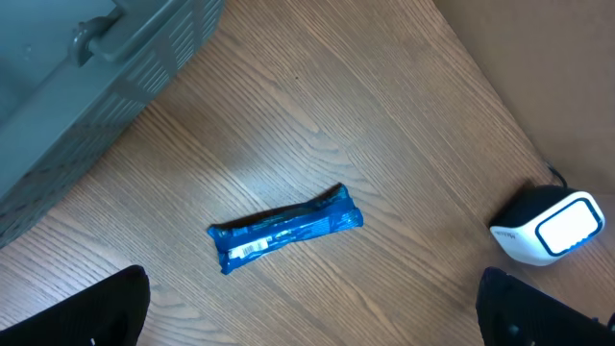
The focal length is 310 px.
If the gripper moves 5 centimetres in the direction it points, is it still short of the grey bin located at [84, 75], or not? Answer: Yes
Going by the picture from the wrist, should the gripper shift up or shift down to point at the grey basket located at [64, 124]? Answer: Up
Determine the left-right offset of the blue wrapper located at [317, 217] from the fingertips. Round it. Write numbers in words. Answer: Right: one centimetre
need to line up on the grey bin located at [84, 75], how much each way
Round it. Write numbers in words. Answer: Left: twelve centimetres, then up: five centimetres
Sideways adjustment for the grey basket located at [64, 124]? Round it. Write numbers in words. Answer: Left: thirteen centimetres
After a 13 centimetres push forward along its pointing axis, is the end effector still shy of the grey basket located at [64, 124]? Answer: No
